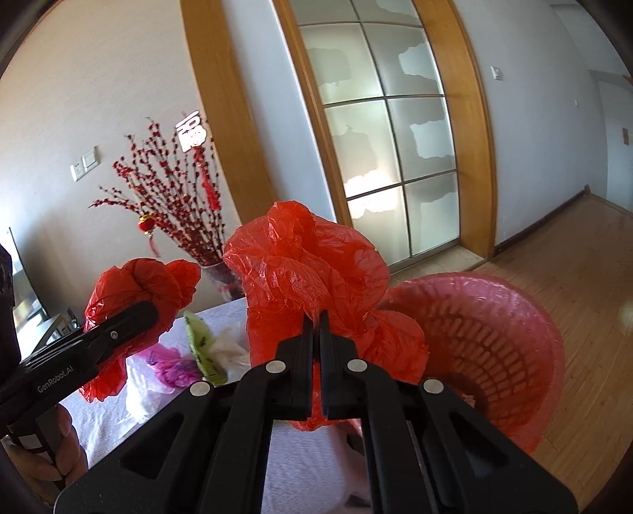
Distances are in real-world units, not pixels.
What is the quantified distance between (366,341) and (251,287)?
0.071 metres

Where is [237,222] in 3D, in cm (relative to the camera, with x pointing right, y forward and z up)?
(-30.1, 89.5, 13.3)

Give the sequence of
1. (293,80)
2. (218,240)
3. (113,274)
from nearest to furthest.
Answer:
(113,274)
(218,240)
(293,80)

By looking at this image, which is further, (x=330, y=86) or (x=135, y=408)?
(x=330, y=86)

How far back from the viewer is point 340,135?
3.679ft

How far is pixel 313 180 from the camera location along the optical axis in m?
0.905

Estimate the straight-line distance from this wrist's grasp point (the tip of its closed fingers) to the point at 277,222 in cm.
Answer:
6.3

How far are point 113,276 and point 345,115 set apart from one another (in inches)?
48.91

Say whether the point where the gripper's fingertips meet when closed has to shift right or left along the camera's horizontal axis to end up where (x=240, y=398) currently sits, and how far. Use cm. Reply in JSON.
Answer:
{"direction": "left", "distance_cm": 2.3}

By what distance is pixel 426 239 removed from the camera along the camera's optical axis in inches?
59.45

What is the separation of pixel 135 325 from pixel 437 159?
1598 mm

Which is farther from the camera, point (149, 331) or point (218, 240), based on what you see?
point (218, 240)

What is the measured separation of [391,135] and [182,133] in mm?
1153

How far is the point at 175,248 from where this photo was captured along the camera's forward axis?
88.0 cm

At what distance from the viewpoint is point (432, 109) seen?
1157mm

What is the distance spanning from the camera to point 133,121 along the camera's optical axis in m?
0.632

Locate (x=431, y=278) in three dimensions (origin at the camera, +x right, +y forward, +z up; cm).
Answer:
(17.3, 33.8, -3.3)

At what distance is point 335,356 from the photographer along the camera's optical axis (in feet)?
0.274

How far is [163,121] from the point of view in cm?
67.5

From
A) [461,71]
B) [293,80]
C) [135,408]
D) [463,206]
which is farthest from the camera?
[463,206]

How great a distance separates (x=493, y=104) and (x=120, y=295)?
1.666 metres

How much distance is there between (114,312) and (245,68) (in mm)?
922

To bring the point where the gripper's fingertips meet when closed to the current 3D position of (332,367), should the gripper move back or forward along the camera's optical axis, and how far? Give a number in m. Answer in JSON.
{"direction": "back", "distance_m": 0.052}

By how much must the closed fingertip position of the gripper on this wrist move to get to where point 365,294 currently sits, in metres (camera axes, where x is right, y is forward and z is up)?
(0.026, 0.002, 0.016)

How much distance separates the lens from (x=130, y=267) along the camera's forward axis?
13.6 cm

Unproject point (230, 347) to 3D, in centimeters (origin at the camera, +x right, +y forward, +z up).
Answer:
(-10.9, 28.4, -11.5)
